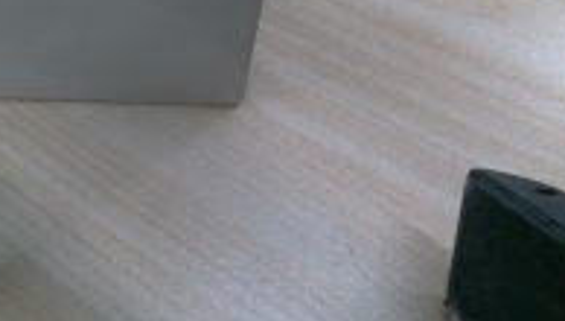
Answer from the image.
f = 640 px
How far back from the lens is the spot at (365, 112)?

132 millimeters.

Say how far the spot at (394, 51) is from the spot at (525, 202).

63 millimeters.

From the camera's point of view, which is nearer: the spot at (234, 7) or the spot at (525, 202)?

The spot at (525, 202).

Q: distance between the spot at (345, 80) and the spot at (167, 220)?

48 millimeters.

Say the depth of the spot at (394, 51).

141 millimeters.

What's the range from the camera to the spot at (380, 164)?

126 millimeters.

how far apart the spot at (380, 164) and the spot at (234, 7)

41 millimeters.

